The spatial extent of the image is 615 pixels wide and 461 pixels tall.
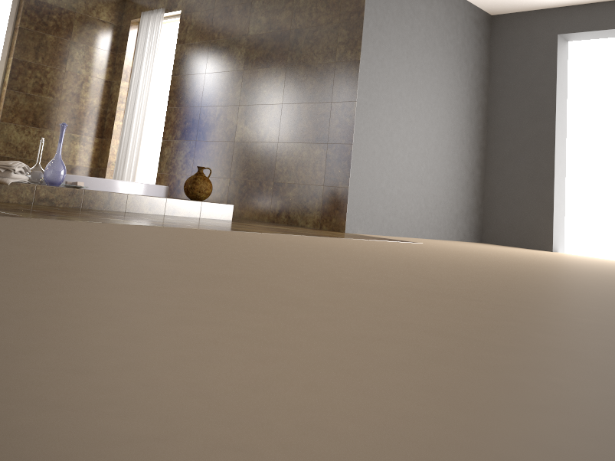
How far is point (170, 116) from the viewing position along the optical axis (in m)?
7.11

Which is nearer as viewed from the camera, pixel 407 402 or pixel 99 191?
pixel 407 402

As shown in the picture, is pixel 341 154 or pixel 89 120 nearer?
pixel 341 154

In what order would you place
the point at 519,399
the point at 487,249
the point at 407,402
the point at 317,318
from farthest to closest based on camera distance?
the point at 487,249
the point at 317,318
the point at 519,399
the point at 407,402

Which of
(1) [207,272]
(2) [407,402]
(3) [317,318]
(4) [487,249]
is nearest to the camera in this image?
(2) [407,402]

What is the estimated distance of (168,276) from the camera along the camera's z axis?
1.36 m

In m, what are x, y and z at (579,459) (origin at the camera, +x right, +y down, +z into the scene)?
(0.20, 0.16, 0.56)

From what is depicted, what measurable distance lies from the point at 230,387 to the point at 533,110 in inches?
268

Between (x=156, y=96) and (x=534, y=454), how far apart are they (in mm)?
7923

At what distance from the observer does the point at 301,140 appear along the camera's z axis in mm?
5839

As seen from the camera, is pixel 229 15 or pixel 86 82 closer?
pixel 229 15

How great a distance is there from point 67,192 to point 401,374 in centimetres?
390

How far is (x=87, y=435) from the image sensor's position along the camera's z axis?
0.48 metres

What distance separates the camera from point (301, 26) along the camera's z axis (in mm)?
5899

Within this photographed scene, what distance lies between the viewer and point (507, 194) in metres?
7.05

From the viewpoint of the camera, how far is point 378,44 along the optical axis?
5.62m

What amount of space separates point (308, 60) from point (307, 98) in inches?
14.0

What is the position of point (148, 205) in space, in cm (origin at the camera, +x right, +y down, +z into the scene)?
(-112, -17, 477)

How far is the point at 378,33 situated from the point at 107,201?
2711 millimetres

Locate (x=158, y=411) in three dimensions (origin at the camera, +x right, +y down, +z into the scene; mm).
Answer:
(-112, 132, 545)

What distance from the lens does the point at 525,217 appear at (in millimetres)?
6928

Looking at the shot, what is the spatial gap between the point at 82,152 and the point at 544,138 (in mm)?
5175

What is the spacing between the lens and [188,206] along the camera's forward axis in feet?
16.5
